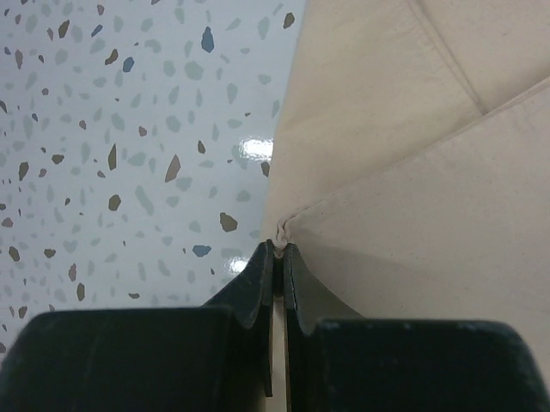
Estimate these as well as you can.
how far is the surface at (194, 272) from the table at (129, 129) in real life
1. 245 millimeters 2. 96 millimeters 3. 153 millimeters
3
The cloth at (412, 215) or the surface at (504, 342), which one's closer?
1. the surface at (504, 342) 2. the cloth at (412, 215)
1
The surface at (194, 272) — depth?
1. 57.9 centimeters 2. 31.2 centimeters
2
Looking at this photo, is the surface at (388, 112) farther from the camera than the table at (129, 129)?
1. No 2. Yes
1
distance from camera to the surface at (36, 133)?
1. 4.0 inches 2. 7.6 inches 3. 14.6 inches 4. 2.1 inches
3
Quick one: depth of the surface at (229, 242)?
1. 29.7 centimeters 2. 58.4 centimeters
1
